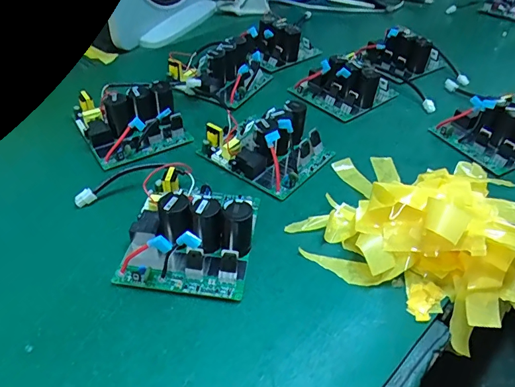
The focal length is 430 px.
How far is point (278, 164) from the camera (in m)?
0.510
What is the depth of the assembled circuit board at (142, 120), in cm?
55.8
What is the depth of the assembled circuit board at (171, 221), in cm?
42.5
